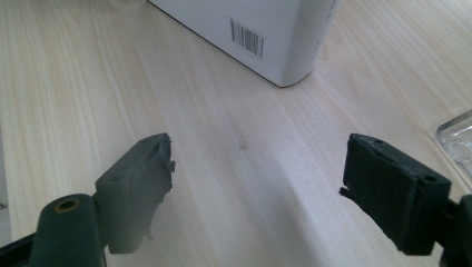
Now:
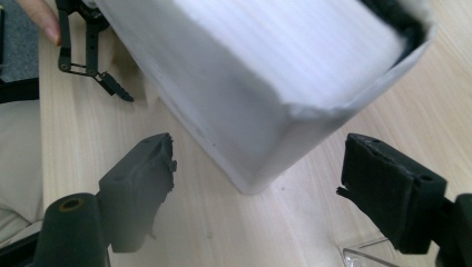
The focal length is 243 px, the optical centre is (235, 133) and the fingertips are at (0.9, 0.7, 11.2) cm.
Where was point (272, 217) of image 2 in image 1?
[324, 109]
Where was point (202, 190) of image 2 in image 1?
[221, 93]
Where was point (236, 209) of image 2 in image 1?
[273, 108]
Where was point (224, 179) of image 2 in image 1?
[248, 74]
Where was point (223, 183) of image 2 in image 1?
[247, 78]
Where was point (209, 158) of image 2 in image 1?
[224, 54]
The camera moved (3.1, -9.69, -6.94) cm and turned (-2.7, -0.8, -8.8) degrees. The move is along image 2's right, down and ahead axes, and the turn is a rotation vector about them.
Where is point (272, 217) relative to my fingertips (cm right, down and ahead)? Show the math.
Match in image 1: (324, 109)
Lens distortion: small
Corrected for the turn = (324, 109) rotated by (2.7, 0.8, 8.8) degrees = (332, 112)
Shift in y = 112 - 217 = -105 px
Pixels from centre = 112 - 133 = -21 px
Depth = (focal length * move down - pixels from centre * move ahead) / shift = (243 * (-9.69) - (-21) * (-6.94)) / (-105) = (-2354.67 - 145.74) / (-105) = -2500.41 / (-105) = 23.8 cm
Right of the camera = (x - centre x) * depth / focal length = (272 - 235) * 23.8 / 243 = 3.6 cm
Down from the camera = (y - centre y) * depth / focal length = (217 - 133) * 23.8 / 243 = 8.2 cm
From the fingertips = (right, down, depth) - fingertips = (3.6, 8.2, 23.8) - (0.9, 0.7, 11.2) = (2.7, 7.5, 12.6) cm
Between the fingers? no
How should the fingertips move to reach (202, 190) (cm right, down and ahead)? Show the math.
Match in image 1: (221, 93)
Lens distortion: small
Corrected for the turn = (221, 93) rotated by (2.7, 0.8, 8.8) degrees = (231, 80)
Shift in y = 80 - 190 = -110 px
Pixels from centre = 80 - 133 = -53 px
Depth = (focal length * move down - pixels from centre * move ahead) / shift = (243 * (-9.69) - (-53) * (-6.94)) / (-110) = (-2354.67 - 367.82) / (-110) = -2722.49 / (-110) = 24.7 cm
Right of the camera = (x - centre x) * depth / focal length = (202 - 235) * 24.7 / 243 = -3.4 cm
Down from the camera = (y - centre y) * depth / focal length = (190 - 133) * 24.7 / 243 = 5.8 cm
From the fingertips = (right, down, depth) - fingertips = (-3.4, 5.8, 24.7) - (0.9, 0.7, 11.2) = (-4.3, 5.1, 13.5) cm
Between the fingers? no
